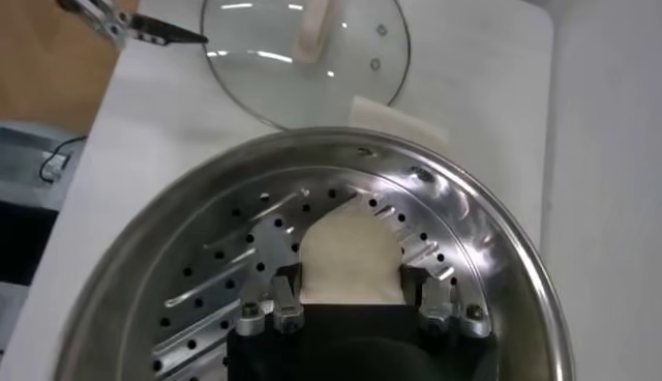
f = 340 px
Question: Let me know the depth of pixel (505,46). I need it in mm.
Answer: approx. 518 mm

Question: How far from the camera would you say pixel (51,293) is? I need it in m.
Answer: approx. 0.354 m

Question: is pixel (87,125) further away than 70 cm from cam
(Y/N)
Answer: Y

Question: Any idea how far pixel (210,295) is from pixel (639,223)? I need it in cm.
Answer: approx. 43.7 cm

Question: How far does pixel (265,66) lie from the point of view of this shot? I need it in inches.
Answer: approx. 17.1 in

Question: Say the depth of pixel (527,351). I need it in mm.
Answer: approx. 228 mm

